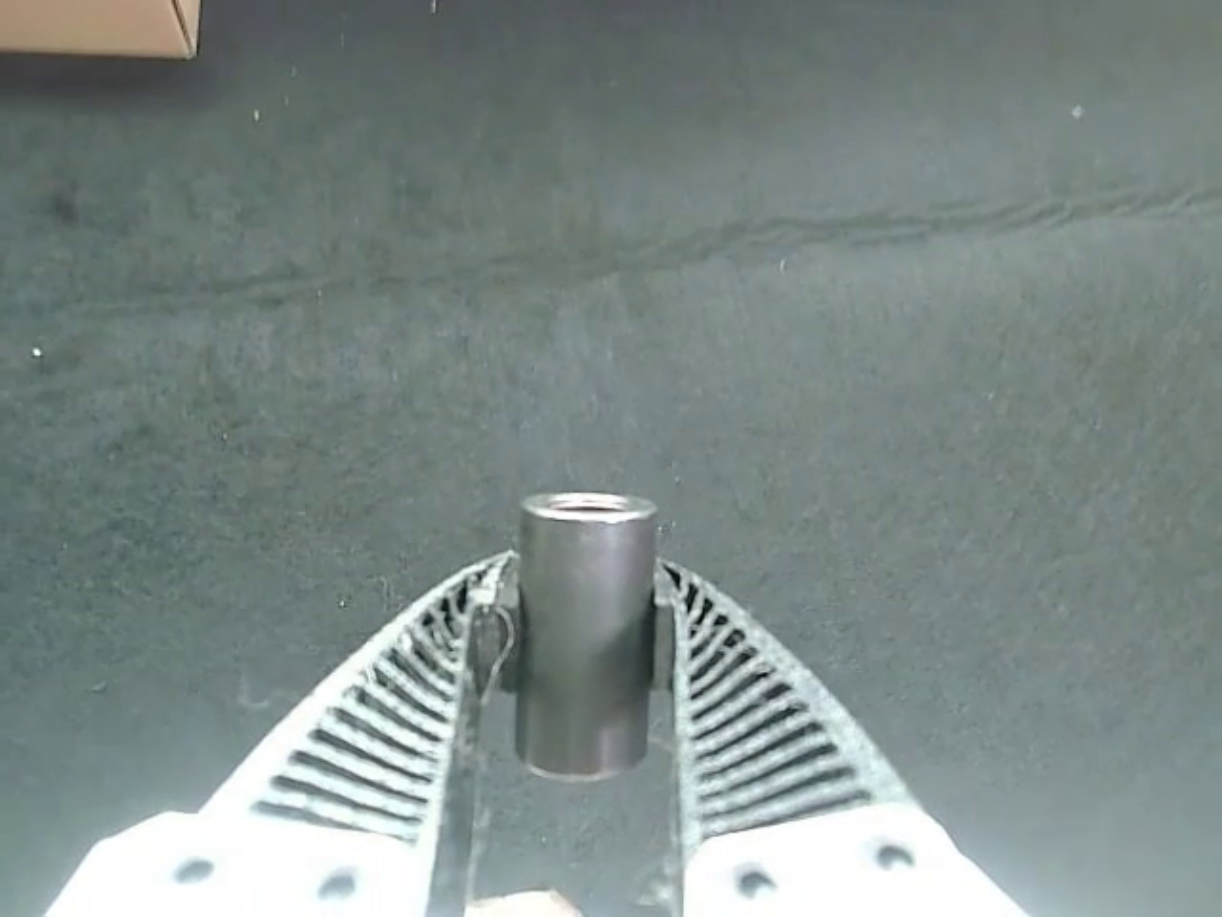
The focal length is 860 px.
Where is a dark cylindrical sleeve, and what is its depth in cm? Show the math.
Pixel: (587, 652)
Edge pixels: (520, 633), (655, 640)
Size in the image = sqrt((655 - 520)^2 + (640 - 633)^2) = 135 px
Real size ≈ 1.9 cm
Distance = focal length * real size / size in the image = 860 * 1.9 / 135 = 12.1 cm
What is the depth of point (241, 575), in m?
0.280
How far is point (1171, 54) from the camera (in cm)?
43.7
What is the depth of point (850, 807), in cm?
8.7
